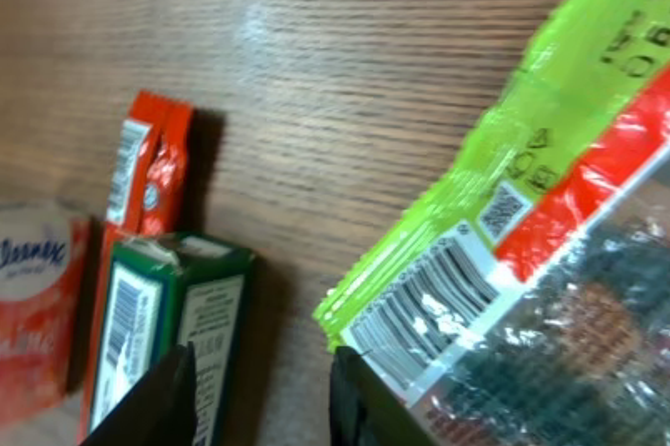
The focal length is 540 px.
<question>Moving the gripper 2 centimeters ahead, are its fingertips carried past the dark green box located at 184,272? Yes or no?</question>
<answer>No.</answer>
<question>For the dark green box located at 184,272 to come in line with the fixed gripper, does it have to move right? Yes or no?</question>
<answer>Yes.</answer>
